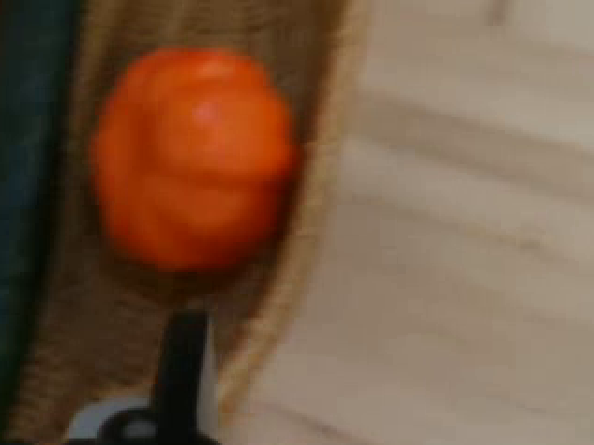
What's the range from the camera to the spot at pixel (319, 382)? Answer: 16.4 inches
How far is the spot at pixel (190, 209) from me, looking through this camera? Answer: 14.8 inches
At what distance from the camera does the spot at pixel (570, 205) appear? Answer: 17.4 inches
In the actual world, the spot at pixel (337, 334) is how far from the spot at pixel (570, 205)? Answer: 4.1 inches
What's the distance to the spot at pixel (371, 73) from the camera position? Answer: 18.6 inches
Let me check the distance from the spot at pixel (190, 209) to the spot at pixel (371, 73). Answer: 5.2 inches
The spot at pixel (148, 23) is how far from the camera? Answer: 19.1 inches
